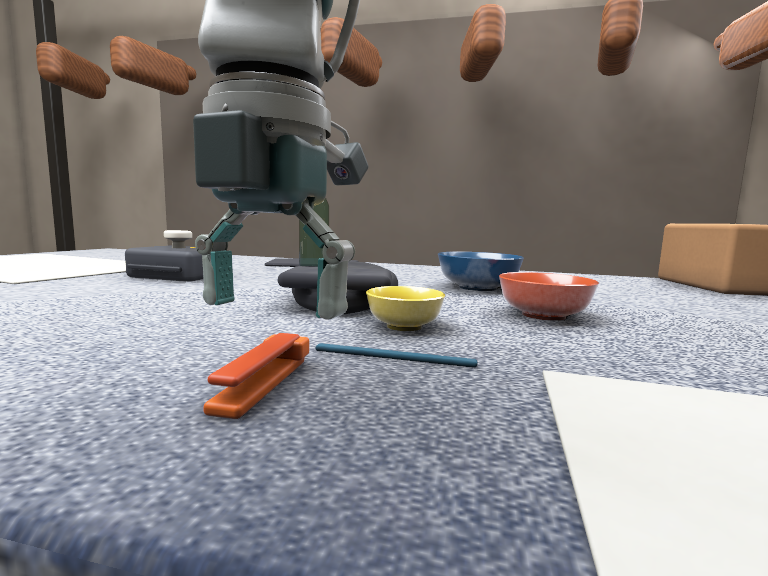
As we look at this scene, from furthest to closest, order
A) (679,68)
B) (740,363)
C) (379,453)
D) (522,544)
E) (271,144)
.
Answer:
(679,68)
(740,363)
(271,144)
(379,453)
(522,544)

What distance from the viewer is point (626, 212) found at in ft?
4.681

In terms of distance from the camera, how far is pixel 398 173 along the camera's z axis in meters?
1.588

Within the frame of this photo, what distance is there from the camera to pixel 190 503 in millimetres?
154

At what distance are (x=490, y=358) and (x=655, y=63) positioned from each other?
1511mm

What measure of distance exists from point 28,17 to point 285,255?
163.5 centimetres

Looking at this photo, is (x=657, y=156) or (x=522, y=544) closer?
(x=522, y=544)

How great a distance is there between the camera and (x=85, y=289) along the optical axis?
22.66 inches

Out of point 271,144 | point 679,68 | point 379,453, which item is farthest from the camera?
point 679,68

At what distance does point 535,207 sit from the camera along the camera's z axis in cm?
149.2

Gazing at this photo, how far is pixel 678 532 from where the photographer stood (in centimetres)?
14.3

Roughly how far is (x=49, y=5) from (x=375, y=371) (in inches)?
86.74

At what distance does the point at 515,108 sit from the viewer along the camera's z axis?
1.459 m

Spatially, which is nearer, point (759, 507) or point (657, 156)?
point (759, 507)

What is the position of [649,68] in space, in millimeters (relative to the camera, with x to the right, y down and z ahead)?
(868, -718, 1349)

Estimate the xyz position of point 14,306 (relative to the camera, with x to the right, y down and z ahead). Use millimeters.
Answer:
(-413, 21, 461)

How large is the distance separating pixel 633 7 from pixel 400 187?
0.854 metres

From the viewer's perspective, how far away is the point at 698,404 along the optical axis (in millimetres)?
249

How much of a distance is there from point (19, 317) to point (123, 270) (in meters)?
0.359

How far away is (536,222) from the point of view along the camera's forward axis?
1499mm

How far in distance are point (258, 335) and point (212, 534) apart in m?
0.247

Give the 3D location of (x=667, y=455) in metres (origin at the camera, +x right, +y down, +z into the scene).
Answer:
(0.132, 0.078, 0.191)

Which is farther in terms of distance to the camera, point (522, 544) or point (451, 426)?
point (451, 426)
